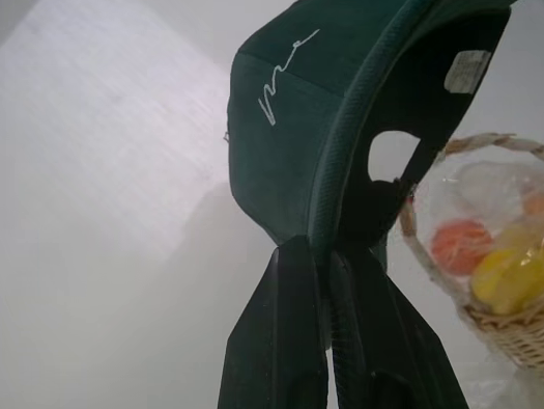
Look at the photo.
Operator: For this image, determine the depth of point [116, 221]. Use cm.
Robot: I'd say 51.5 cm.
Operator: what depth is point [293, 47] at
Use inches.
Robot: Maybe 5.7 in.
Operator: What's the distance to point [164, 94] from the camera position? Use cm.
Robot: Looks like 52.5 cm.
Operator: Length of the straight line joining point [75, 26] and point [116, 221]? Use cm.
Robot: Straight line: 25.6 cm.
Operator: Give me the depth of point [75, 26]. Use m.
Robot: Depth: 0.525 m.
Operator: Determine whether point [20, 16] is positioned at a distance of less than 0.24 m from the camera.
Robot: no
